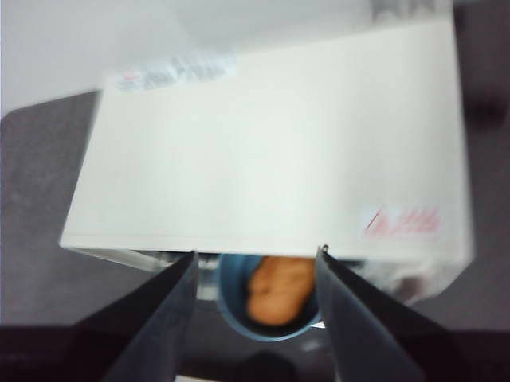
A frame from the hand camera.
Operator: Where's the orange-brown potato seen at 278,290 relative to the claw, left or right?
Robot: right
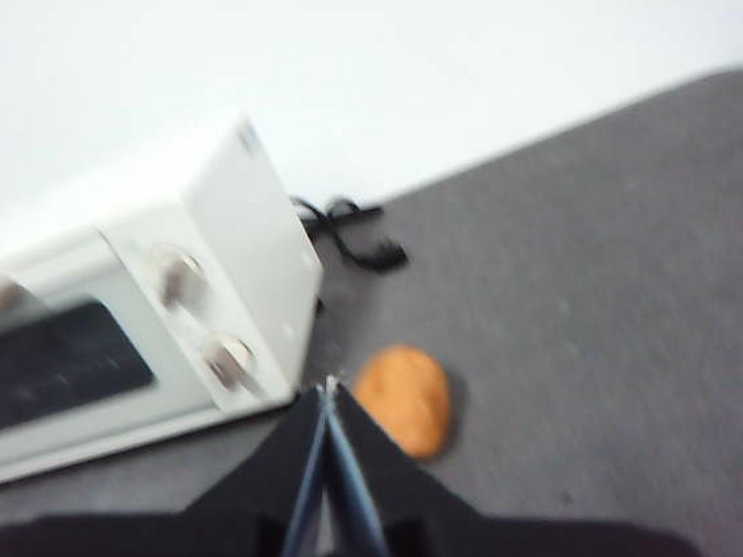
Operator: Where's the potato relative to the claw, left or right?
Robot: right
